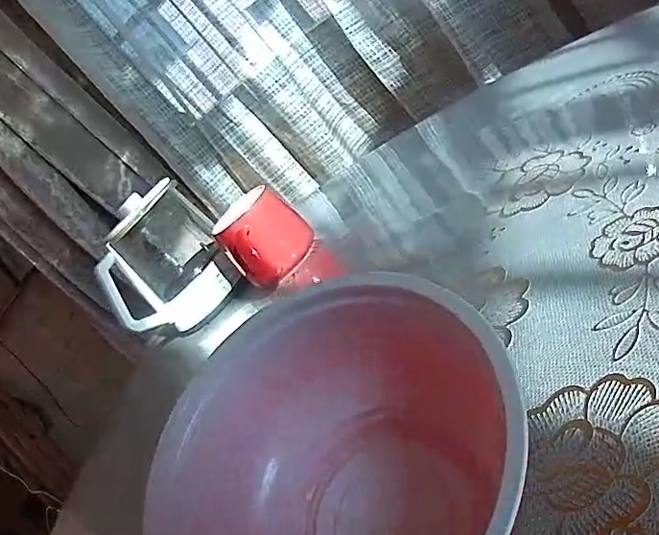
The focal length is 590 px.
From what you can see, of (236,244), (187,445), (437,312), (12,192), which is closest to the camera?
(437,312)

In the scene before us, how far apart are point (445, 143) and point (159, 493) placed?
1.803 ft

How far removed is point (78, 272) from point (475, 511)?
133.8 cm

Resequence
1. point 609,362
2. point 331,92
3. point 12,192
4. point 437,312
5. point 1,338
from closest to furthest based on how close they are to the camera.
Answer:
point 437,312, point 609,362, point 331,92, point 12,192, point 1,338

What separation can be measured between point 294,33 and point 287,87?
0.114 metres

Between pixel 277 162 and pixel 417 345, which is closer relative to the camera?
pixel 417 345

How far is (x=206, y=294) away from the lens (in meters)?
0.719

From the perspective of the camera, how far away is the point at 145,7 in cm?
115.8

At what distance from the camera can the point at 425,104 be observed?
3.383 ft

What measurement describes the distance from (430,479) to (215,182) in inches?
41.87

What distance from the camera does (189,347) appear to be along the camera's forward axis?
71.6 centimetres

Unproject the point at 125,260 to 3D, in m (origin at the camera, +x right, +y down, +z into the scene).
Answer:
(-0.253, -0.018, 0.702)

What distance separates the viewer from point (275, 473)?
7.21 inches

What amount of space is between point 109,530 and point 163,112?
85.2cm

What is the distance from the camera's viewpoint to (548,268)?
33.2 centimetres

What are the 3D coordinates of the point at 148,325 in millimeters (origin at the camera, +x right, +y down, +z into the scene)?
(-229, 64, 718)

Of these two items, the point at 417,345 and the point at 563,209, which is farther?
the point at 563,209

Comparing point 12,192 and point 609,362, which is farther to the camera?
point 12,192

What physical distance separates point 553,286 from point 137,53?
111.4 centimetres

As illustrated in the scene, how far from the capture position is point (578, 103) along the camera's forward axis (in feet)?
1.648

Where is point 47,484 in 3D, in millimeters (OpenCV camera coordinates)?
(-1081, 723, 1911)

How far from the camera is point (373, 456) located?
7.02 inches

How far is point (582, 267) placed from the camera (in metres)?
0.311
